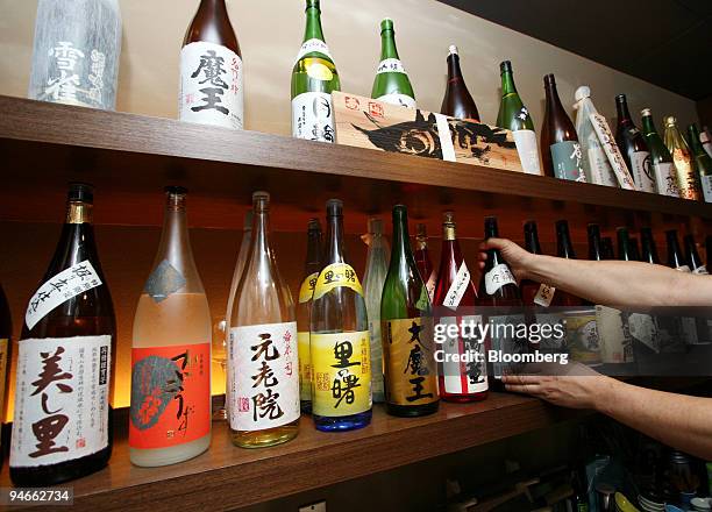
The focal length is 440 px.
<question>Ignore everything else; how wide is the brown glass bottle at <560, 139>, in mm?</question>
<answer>120 mm.</answer>
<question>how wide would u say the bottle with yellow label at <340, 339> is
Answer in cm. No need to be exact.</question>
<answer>10 cm.</answer>
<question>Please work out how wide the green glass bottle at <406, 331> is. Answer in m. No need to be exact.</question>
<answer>0.09 m.</answer>
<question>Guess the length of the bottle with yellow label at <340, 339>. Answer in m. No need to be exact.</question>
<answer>0.38 m.</answer>
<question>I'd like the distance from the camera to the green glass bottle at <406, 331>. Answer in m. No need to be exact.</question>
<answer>0.80 m.</answer>
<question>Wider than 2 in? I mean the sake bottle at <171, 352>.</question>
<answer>Yes.</answer>
